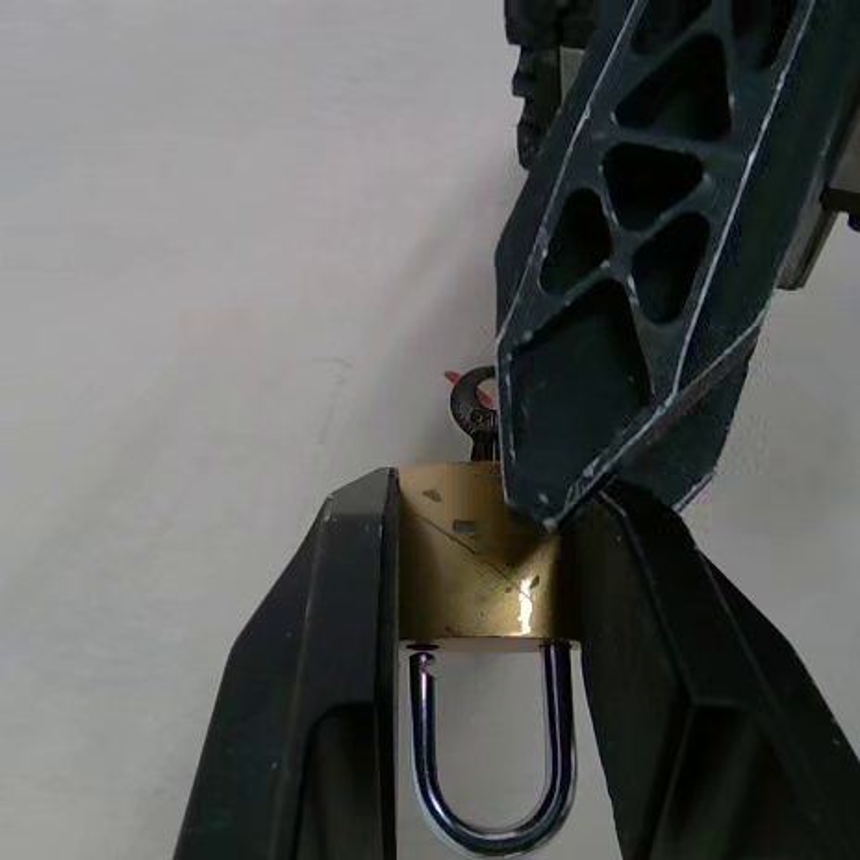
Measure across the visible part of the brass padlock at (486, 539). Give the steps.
Actual span ≈ 2.1 cm
Opposite edges: (486, 462), (488, 638)
Span in pixels = √((488 − 486)² + (638 − 462)²) = 176 px
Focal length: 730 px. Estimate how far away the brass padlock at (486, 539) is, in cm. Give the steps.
Depth = focal length × actual span / span in pixels = 730 × 2.1 / 176 = 8.7 cm
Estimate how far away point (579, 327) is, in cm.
7.4
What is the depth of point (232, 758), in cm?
5.8
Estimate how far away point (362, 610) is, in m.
0.067
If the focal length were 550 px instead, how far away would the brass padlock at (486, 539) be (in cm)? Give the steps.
Depth = focal length × actual span / span in pixels = 550 × 2.1 / 176 = 6.6 cm
